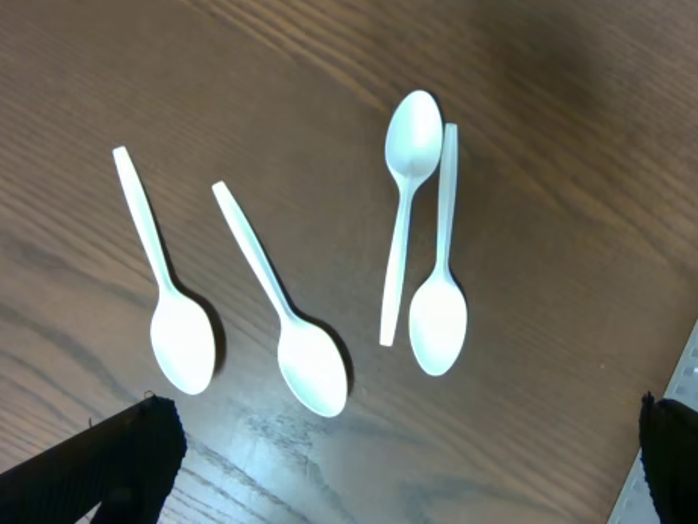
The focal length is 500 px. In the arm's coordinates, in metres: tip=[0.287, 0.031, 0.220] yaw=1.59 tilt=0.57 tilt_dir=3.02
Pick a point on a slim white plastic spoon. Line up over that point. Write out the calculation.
Slim white plastic spoon: at (413, 138)
Where the gripper would land: (372, 339)
Error right in the image ≈ 0.025 m
Error up in the image ≈ 0.132 m
Image right, in the arm's axes = (cos(yaw), sin(yaw)) = (cos(1.59), sin(1.59)) = (-0.019, 1.000)
Image up, in the arm's axes = (-sin(yaw), cos(yaw)) = (-1.000, -0.019)
Move = error right × image right + error up × image up = 0.025 × (-0.019, 1.000) + 0.132 × (-1.000, -0.019) = (-0.132, 0.022) m
Goal = tip + move = (0.287, 0.031) + (-0.132, 0.022) = (0.155, 0.053) m
Distance to move = √((-0.132)² + 0.022²) = 0.134 m
Lined up before the move (within 0.02 m)? 0.134 ≥ 0.02, so no
